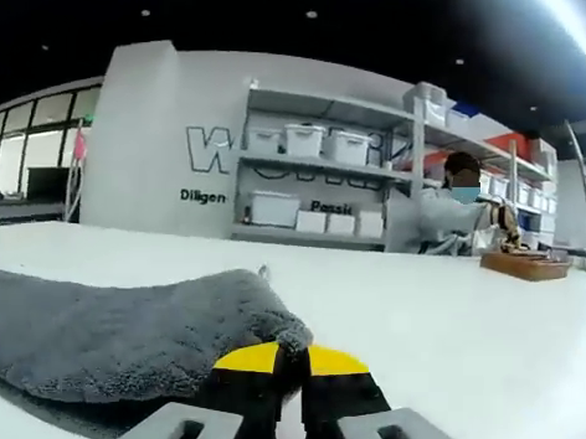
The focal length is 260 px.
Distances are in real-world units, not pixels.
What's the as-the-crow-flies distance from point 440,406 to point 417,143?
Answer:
2270 millimetres
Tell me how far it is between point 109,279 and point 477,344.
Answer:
483 millimetres
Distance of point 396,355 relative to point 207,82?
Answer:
2851 millimetres
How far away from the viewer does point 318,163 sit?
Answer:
1921 millimetres
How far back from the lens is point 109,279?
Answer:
307 millimetres
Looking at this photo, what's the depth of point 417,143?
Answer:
2020 millimetres
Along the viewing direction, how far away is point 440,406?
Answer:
126 millimetres
